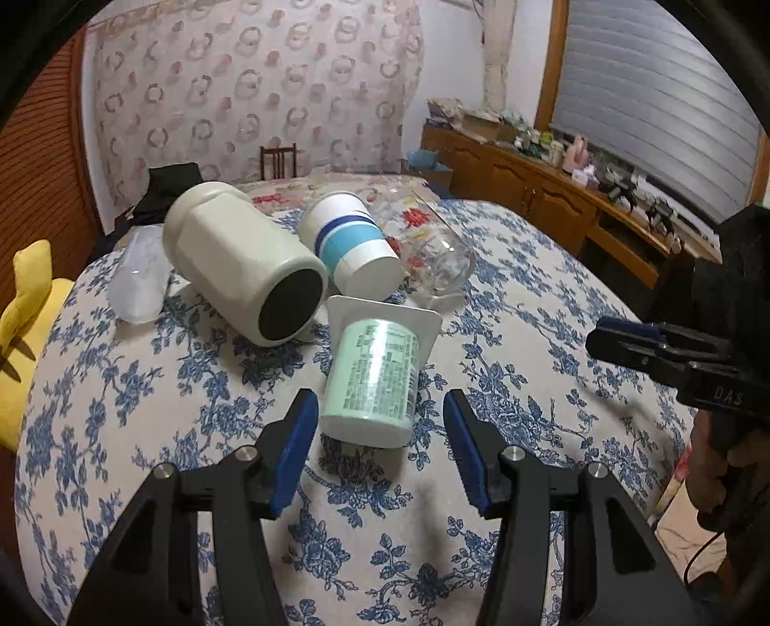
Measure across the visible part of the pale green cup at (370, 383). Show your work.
Actual span ~ 7.2 cm
Edge pixels: (360, 445), (385, 303)
Span in the image = sqrt((385 - 360)**2 + (445 - 303)**2) = 144 px
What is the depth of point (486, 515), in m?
0.064
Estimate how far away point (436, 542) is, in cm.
11.6
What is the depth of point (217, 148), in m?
1.443
